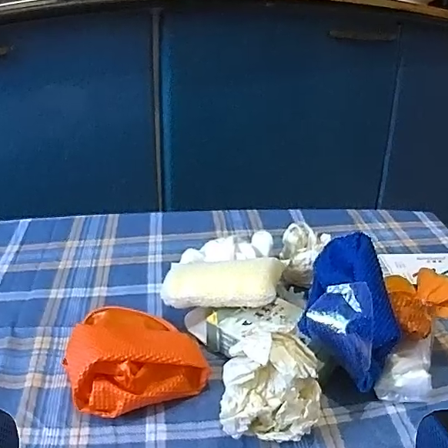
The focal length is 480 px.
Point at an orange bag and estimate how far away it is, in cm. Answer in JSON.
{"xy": [134, 361], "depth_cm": 27.6}
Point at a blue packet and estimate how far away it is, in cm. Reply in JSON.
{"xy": [348, 315], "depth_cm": 27.3}
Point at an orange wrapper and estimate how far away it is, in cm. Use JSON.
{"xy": [425, 299], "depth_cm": 29.7}
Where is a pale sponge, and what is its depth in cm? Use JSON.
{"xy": [225, 282], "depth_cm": 32.1}
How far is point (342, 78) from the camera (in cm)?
76.4
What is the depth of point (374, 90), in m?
0.804
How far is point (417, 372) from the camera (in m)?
0.274
